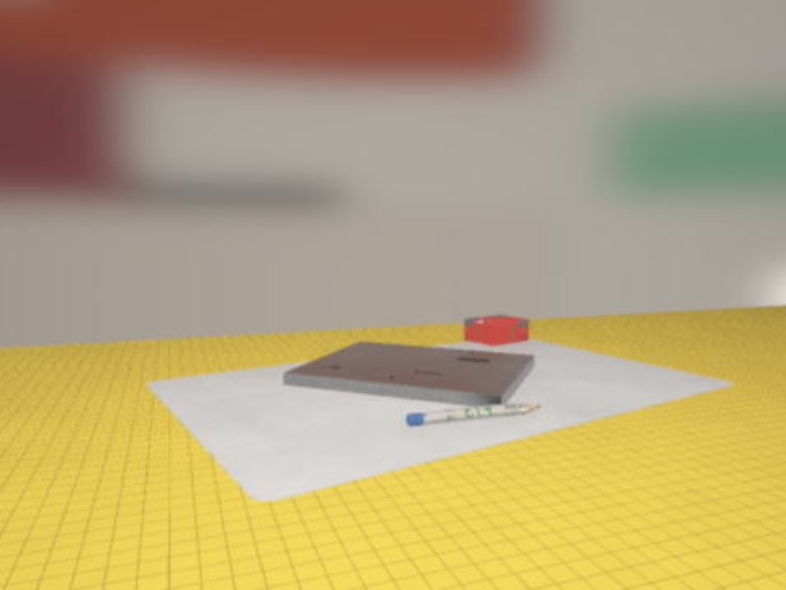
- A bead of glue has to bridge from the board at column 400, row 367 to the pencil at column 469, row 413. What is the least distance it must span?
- 0.3 inches
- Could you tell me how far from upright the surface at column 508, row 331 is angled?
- 1°
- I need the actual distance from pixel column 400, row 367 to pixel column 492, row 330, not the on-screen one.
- 6.7 inches
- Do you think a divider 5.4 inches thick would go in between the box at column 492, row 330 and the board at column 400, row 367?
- No
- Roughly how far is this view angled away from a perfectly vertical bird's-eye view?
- 84°
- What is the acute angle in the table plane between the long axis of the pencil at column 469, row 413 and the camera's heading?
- 71°
